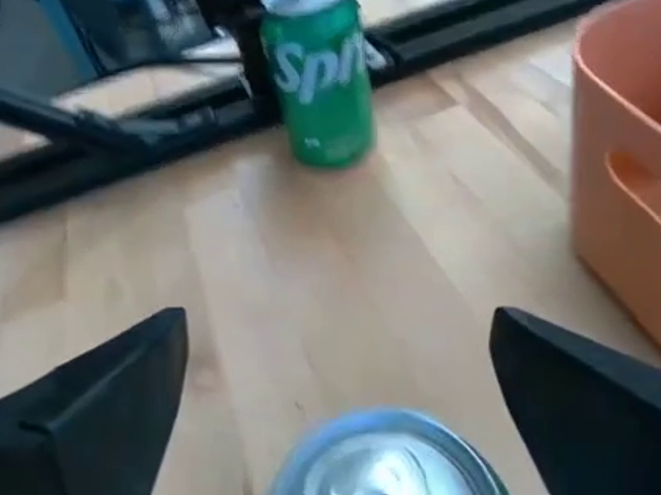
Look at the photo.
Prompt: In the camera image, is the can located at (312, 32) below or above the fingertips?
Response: Above.

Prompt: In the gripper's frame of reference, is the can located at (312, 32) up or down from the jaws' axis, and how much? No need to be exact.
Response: Up 7 cm.

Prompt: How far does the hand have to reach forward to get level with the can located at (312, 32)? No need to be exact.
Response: 24 cm.

